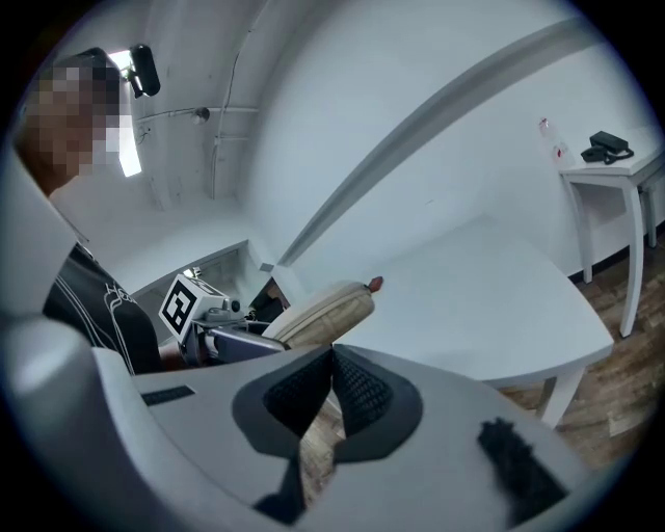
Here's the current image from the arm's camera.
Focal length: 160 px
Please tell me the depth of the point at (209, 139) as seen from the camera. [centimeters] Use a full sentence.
In this image, the depth of the point at (209, 139) is roughly 134.0 centimeters.

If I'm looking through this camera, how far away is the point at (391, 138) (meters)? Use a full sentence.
The range from the camera to the point at (391, 138) is 0.818 meters.

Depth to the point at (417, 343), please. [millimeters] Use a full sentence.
The depth of the point at (417, 343) is 287 millimeters.

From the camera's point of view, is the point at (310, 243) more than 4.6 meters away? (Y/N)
N

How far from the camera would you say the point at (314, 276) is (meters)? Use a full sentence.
In camera coordinates, the point at (314, 276) has a depth of 2.096 meters.

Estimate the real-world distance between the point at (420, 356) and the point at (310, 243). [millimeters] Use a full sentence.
Going straight from the point at (420, 356) to the point at (310, 243) covers 1738 millimeters.

